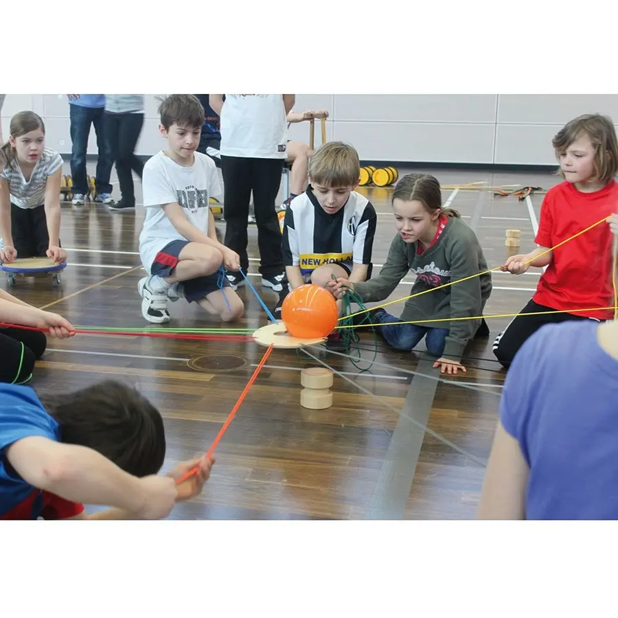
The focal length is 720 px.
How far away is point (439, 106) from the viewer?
35.7 ft

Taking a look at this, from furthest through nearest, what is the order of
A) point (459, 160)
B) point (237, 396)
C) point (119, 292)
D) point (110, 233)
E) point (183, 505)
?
1. point (459, 160)
2. point (110, 233)
3. point (119, 292)
4. point (237, 396)
5. point (183, 505)

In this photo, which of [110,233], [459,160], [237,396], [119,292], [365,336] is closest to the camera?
[237,396]

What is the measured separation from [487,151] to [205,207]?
7983mm

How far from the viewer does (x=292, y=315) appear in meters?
2.84

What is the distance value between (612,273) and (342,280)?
1098 millimetres

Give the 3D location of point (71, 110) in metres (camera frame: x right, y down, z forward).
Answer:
(-2.43, -2.03, 7.40)

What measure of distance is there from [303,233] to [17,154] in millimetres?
1928

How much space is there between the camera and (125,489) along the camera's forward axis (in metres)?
1.32

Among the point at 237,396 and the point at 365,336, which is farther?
the point at 365,336

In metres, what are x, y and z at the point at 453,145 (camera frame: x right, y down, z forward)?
(2.19, -2.48, 10.98)

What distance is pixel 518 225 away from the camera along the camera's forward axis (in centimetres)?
640

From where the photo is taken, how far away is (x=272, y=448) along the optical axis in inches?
91.2

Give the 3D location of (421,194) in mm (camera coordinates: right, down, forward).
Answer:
(456, -464, 2939)

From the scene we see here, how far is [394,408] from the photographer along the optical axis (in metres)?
2.62

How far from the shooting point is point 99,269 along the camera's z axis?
4.72 meters

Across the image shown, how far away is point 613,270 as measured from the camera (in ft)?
9.39

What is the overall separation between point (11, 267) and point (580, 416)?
12.6ft

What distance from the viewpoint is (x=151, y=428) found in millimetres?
1511

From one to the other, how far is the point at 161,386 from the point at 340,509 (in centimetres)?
109

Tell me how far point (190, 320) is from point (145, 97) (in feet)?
26.9

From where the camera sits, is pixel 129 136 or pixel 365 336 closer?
pixel 365 336

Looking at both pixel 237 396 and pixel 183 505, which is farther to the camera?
pixel 237 396
